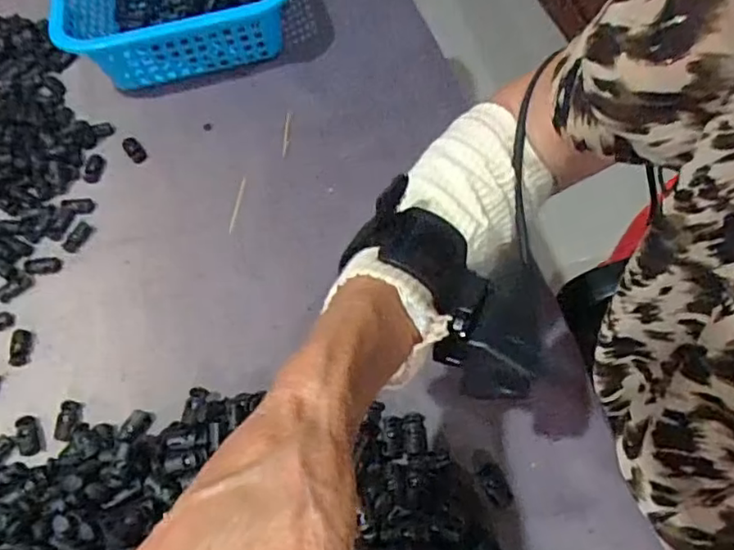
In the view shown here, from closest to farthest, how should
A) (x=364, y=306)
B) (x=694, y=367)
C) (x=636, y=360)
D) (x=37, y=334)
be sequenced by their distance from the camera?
(x=364, y=306) → (x=694, y=367) → (x=636, y=360) → (x=37, y=334)

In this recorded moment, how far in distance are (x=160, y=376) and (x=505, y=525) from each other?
26.3cm

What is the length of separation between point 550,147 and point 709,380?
132mm

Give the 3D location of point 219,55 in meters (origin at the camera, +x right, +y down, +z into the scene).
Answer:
(-0.142, -0.214, 0.629)

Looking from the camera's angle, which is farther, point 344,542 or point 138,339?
point 138,339

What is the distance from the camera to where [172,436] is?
1.393 feet

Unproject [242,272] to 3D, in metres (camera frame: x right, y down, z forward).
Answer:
(-0.101, -0.002, 0.527)

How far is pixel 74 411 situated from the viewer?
463mm

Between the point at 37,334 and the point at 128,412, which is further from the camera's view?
the point at 37,334

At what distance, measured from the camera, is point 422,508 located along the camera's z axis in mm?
383

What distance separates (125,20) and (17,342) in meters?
0.38

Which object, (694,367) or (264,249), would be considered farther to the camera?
(264,249)

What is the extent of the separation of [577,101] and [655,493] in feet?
0.68

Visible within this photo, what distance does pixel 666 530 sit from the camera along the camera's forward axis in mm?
330

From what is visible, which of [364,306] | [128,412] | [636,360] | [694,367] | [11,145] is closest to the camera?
[364,306]

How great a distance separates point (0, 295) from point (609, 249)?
2.913ft

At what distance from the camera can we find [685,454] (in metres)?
0.32

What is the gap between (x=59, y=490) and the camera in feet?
1.33

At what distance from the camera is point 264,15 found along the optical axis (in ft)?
1.92

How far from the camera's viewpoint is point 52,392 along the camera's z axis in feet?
1.56

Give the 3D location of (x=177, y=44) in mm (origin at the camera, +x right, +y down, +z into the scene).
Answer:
(-175, -214, 603)

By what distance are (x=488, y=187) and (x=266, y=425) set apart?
0.557 ft

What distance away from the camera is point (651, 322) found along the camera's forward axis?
0.34m
